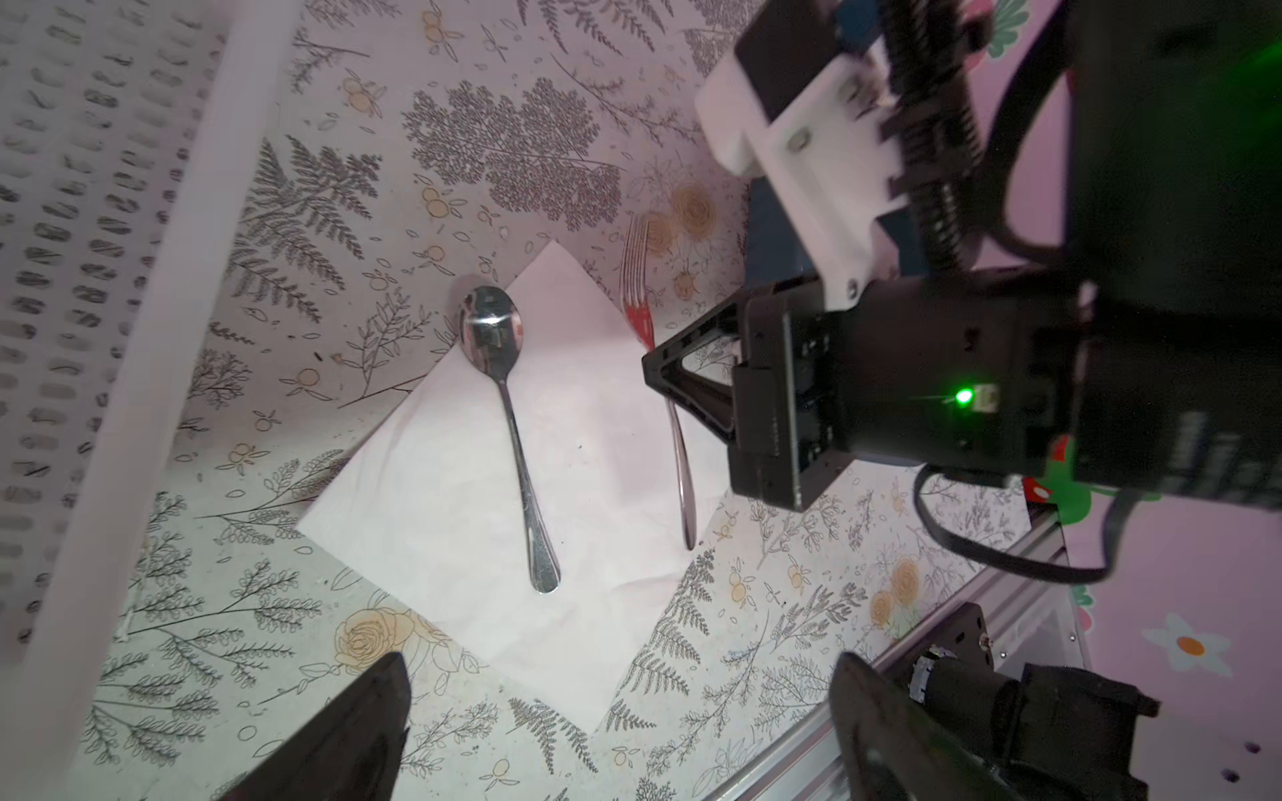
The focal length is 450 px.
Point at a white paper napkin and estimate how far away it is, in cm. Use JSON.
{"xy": [416, 515], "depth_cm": 23.1}
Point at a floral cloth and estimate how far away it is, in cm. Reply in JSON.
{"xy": [474, 131], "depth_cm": 26.1}
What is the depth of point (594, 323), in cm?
28.6
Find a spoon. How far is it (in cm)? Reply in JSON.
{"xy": [491, 332], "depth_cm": 23.8}
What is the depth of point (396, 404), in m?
0.233
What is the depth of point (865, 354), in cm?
13.6
